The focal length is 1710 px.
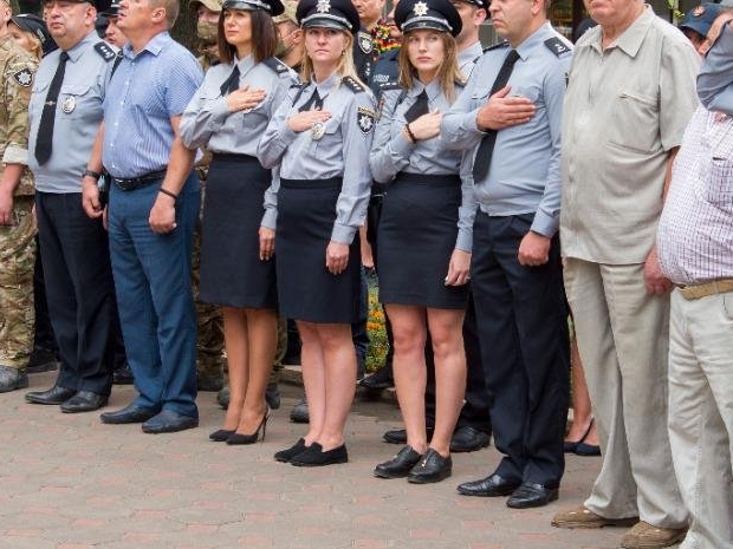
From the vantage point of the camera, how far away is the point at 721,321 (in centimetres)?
621

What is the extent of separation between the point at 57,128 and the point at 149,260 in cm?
100

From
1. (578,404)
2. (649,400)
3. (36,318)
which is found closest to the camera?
(649,400)

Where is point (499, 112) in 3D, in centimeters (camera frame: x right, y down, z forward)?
(56, -68, 712)

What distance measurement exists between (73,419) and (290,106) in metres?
2.17

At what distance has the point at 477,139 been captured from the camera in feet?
24.0

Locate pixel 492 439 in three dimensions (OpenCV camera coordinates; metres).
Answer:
(0.62, 0.82, 8.51)

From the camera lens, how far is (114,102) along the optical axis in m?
8.89

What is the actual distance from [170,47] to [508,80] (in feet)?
7.62

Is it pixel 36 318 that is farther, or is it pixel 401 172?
pixel 36 318

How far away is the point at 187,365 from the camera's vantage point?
8837mm

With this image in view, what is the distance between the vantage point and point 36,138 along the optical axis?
30.4 feet

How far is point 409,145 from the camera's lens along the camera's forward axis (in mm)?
7513

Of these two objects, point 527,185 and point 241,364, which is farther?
point 241,364

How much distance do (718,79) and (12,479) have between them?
3.71 m

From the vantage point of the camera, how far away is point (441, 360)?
303 inches

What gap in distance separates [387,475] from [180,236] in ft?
6.05

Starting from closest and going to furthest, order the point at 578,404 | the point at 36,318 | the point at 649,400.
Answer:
the point at 649,400 < the point at 578,404 < the point at 36,318

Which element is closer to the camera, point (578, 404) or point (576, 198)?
point (576, 198)

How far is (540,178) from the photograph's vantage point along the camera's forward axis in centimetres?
722

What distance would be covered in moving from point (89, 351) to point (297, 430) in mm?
1309

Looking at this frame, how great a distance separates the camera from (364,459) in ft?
26.9

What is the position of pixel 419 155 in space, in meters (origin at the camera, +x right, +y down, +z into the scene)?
(0.23, -0.53, 7.54)
